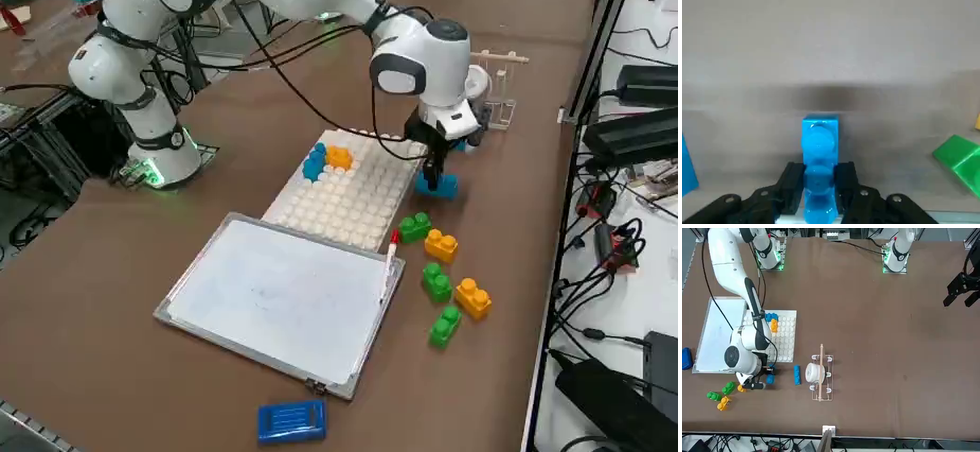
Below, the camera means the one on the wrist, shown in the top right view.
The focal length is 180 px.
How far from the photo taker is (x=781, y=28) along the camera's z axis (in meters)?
0.182

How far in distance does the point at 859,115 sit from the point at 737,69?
0.139 meters

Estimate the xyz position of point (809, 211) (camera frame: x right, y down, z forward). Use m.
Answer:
(-0.018, 0.073, 0.135)

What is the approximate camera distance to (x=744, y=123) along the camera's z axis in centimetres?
19.9

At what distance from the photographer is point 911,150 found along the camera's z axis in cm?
19.2

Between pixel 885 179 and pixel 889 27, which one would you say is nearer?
pixel 889 27

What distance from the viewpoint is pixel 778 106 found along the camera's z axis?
194 millimetres

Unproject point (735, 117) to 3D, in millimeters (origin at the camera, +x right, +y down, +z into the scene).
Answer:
(-108, 3, 199)

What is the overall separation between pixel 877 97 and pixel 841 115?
4.2 cm

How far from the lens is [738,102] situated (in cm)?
19.6

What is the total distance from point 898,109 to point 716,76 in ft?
0.649

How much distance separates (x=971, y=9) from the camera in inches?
6.67

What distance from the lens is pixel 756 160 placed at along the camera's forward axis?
20.5 centimetres

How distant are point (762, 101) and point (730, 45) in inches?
2.65

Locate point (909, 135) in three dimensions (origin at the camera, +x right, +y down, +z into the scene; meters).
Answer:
(0.081, 0.023, 0.190)

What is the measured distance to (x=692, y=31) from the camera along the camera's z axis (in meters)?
0.188

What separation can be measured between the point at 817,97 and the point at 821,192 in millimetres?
95

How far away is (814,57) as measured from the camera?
0.185m

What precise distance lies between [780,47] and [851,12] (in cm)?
7.9
